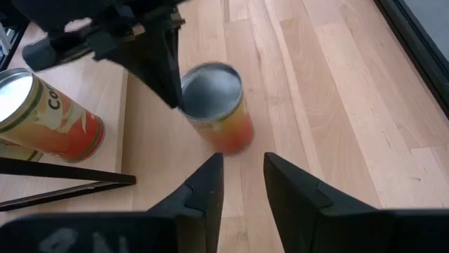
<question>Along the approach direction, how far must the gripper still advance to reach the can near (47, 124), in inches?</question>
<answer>4.2 in.</answer>
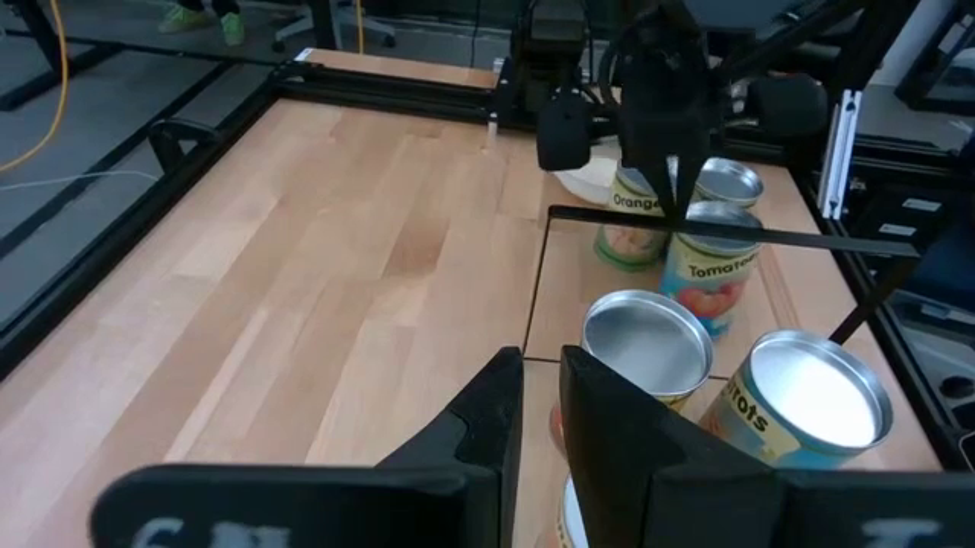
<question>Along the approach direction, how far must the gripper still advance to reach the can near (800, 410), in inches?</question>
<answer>4.0 in.</answer>
